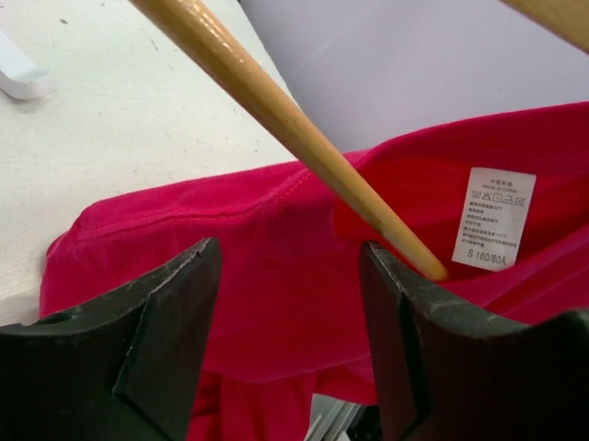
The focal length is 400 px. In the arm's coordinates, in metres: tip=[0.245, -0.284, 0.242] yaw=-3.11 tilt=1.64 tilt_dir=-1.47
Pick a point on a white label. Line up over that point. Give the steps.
White label: pixel (493, 217)
Spot straight below the gripper: (288, 247)
Offset right in the image ≈ 0.053 m
Offset up in the image ≈ 0.012 m
Image right, in the arm's axes = (cos(yaw), sin(yaw)) = (cos(-3.11), sin(-3.11)) = (-1.000, -0.032)
Image up, in the arm's axes = (-sin(yaw), cos(yaw)) = (0.032, -1.000)
Move = offset right * image right + offset up * image up = 0.053 * (-1.000, -0.032) + 0.012 * (0.032, -1.000) = (-0.053, -0.014) m
Goal = tip + move = (0.245, -0.284) + (-0.053, -0.014) = (0.192, -0.298) m
Length of the move = sqrt((-0.053)^2 + (-0.014)^2) = 0.055 m
Already lined up (within 0.02 m)? 0.055 >= 0.02, so no
